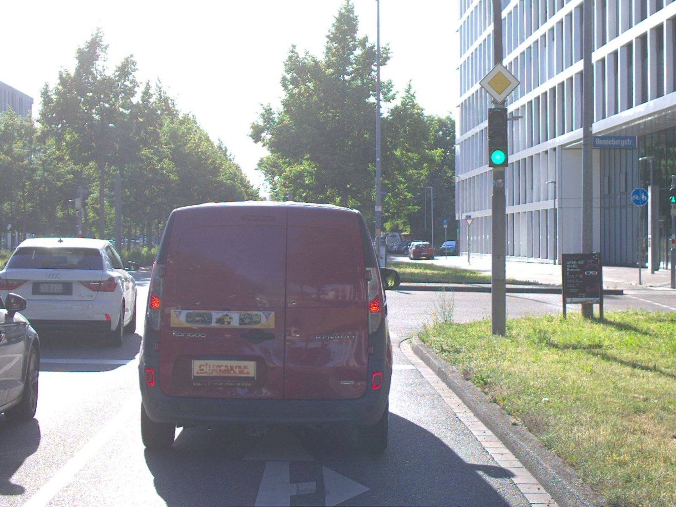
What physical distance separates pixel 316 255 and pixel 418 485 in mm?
1631

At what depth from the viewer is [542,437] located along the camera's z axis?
34.3 feet

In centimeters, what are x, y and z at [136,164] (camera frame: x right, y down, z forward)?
(-944, -411, 6761)

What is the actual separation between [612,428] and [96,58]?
187ft

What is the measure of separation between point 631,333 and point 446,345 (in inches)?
141

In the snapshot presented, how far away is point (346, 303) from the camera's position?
9530 mm

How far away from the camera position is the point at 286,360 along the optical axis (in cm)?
949

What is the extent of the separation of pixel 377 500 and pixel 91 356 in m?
9.61

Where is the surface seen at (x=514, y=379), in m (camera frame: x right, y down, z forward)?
(1.71, 1.21, 14.05)

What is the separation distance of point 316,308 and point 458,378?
5773 millimetres

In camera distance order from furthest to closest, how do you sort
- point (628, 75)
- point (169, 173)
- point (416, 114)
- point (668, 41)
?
point (169, 173) > point (628, 75) > point (416, 114) > point (668, 41)

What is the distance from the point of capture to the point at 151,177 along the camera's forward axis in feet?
222

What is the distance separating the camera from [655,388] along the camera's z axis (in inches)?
540

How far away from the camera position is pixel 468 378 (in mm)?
14784

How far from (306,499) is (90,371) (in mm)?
7640

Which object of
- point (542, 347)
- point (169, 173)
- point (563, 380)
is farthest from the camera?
point (169, 173)

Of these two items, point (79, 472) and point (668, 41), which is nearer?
point (79, 472)

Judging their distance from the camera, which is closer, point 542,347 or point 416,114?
point 542,347

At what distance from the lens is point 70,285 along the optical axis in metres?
18.3

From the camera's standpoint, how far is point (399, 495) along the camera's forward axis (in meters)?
8.77

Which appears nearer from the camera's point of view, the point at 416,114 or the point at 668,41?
the point at 668,41

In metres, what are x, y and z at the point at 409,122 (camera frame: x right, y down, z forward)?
(3.09, -5.64, 62.67)

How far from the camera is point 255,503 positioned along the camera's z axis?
335 inches
